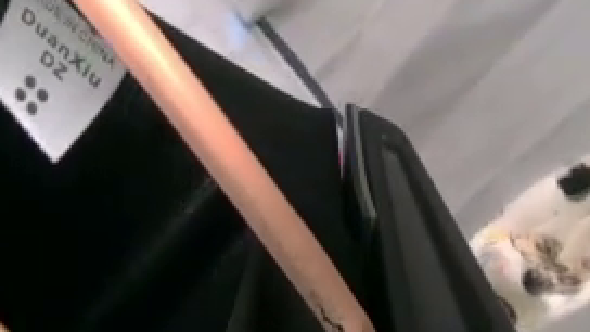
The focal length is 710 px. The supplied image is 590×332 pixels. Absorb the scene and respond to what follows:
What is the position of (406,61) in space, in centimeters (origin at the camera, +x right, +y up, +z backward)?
(22.2, 20.8, -140.2)

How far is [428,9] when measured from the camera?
4.545 ft

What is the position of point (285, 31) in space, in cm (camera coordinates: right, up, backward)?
(-2.4, 31.3, -163.1)

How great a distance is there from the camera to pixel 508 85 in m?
1.34

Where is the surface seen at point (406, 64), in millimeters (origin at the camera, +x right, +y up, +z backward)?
(222, 204, -1404)

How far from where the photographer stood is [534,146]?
135.3 centimetres

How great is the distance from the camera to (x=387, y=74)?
150.9 cm

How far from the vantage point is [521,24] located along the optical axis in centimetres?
127.6

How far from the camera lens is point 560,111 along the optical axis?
50.98 inches

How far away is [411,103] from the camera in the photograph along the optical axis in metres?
1.46

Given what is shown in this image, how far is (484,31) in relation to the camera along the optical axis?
51.72 inches

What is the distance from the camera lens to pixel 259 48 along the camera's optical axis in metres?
1.63
